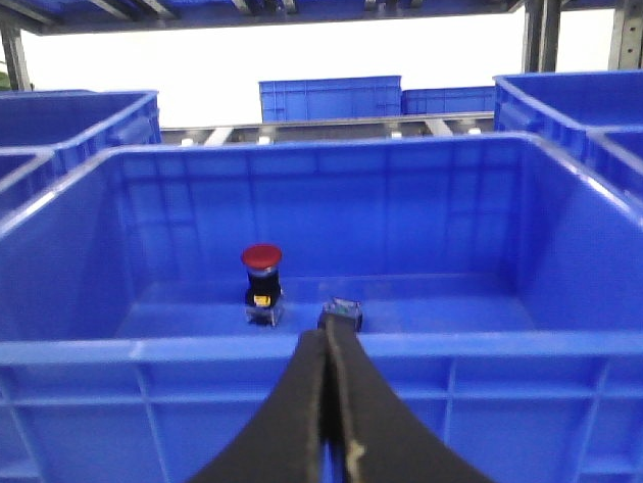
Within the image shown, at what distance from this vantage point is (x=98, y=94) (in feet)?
2.508

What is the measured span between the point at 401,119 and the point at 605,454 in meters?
0.914

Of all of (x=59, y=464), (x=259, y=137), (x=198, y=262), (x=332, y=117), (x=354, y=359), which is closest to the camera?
(x=354, y=359)

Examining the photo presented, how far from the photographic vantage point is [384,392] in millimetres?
85

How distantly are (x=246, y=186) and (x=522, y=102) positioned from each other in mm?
370

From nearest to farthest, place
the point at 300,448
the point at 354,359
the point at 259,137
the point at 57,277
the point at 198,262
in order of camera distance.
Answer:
the point at 300,448
the point at 354,359
the point at 57,277
the point at 198,262
the point at 259,137

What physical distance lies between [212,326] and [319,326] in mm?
105

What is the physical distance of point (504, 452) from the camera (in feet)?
0.786

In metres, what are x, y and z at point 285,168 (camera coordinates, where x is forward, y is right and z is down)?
(0.490, -0.036, -0.071)

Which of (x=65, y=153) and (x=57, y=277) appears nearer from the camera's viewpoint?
(x=57, y=277)

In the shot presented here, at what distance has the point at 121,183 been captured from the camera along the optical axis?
49.5cm

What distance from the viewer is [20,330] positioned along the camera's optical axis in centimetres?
34.3

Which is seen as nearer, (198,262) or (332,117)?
(198,262)

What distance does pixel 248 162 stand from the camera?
488 mm

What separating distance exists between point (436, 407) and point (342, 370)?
150mm

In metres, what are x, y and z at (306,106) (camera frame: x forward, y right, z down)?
(1.370, -0.041, -0.371)

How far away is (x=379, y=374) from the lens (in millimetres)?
92

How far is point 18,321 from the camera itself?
1.122ft

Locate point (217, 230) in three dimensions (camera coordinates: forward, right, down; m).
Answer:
(0.522, -0.108, -0.012)

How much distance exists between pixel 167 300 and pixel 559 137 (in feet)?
1.458

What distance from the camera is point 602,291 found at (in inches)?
13.59

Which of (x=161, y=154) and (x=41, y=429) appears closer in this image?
(x=41, y=429)

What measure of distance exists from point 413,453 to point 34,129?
885 millimetres
